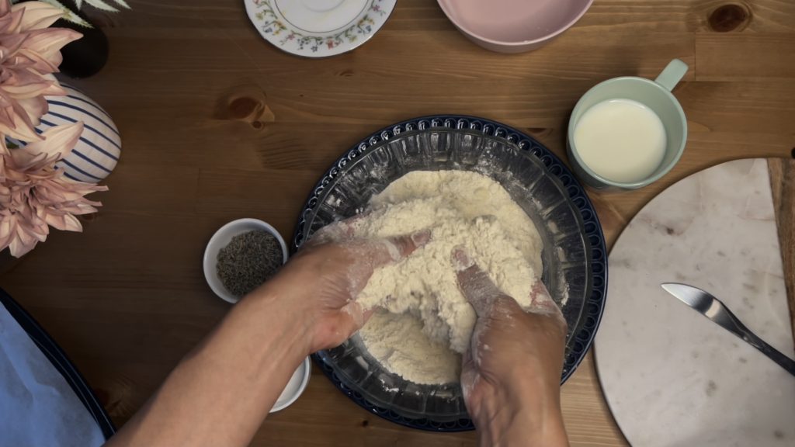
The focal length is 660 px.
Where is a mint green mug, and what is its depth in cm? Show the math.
Pixel: (651, 102)
Edges: (581, 180), (686, 65)
Size in the image = √((686 - 581)² + (180 - 65)²) = 156 px
Physical size ≈ 13.7 cm
Depth = focal length × physical size / size in the image = 660 × 13.7 / 156 = 58.0 cm
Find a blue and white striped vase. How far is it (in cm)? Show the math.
Pixel: (91, 140)
Edges: (60, 84), (105, 176)
Size in the image = √((105 - 60)² + (176 - 84)²) = 102 px
Physical size ≈ 9.4 cm
Depth = focal length × physical size / size in the image = 660 × 9.4 / 102 = 60.8 cm
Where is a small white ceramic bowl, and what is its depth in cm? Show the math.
Pixel: (225, 241)
Edges: (206, 282), (258, 220)
Size in the image = √((258 - 206)² + (282 - 220)²) = 81 px
Physical size ≈ 7.6 cm
Depth = focal length × physical size / size in the image = 660 × 7.6 / 81 = 61.9 cm
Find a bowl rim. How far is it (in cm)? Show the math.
Pixel: (548, 164)
Edges: (309, 195), (605, 276)
Size in the image = √((605 - 309)² + (276 - 195)²) = 307 px
Physical size ≈ 27.2 cm
Depth = focal length × physical size / size in the image = 660 × 27.2 / 307 = 58.5 cm
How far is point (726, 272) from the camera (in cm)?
60.5
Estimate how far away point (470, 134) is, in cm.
61.1
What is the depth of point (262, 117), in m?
0.671
